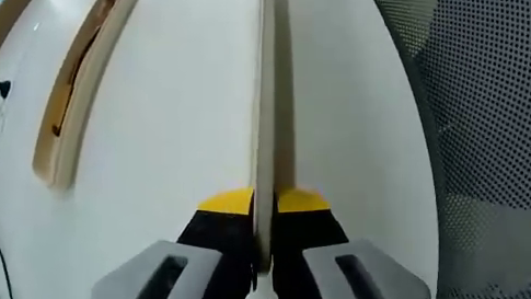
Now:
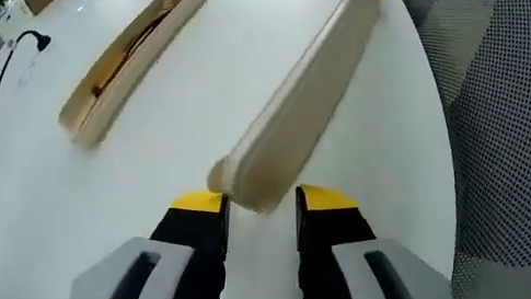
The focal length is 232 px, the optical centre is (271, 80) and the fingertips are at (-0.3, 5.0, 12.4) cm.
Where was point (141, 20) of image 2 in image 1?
[77, 45]
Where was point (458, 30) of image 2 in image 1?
out of view
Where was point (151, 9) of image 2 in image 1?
[84, 30]
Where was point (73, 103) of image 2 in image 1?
[41, 150]
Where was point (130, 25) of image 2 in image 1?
[69, 54]
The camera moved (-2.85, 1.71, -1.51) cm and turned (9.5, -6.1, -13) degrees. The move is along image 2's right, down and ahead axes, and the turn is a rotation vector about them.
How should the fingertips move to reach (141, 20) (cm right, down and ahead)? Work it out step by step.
Match in image 1: (77, 45)
Lens distortion: too large to triangulate
Depth ≈ 23.0 cm
Right of the camera ≈ -14.9 cm
Down from the camera ≈ -6.9 cm
Offset = (right, down, depth) − fingertips = (-14.9, -6.9, 23.0) − (-0.3, 5.0, 12.4) = (-14.6, -11.9, 10.6) cm
Between the fingers? no
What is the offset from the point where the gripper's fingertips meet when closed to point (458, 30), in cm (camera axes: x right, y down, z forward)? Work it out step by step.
Match in image 1: out of view, so can't triangulate
Depth ≈ 18.0 cm
Right of the camera ≈ 19.6 cm
Down from the camera ≈ -5.3 cm
Offset = (right, down, depth) − fingertips = (19.6, -5.3, 18.0) − (-0.3, 5.0, 12.4) = (19.9, -10.3, 5.6) cm
Between the fingers? no
